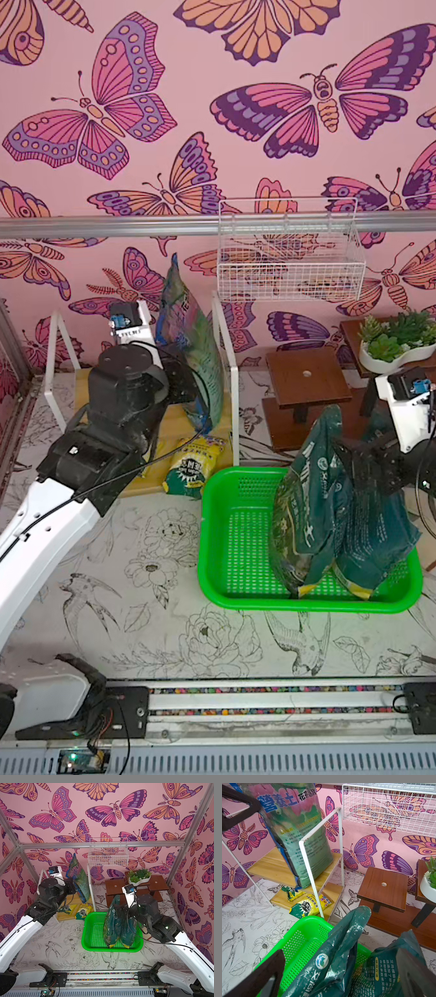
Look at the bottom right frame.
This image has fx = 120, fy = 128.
Input: What lateral offset separates the green basket at column 302, row 942 from the gripper's fingertips? Roughly is fine.
Output: left 0.14m
Input: How far does the hand need to go straight ahead to be even with the green basket at column 302, row 942? Roughly is fine.
Output: around 0.25m
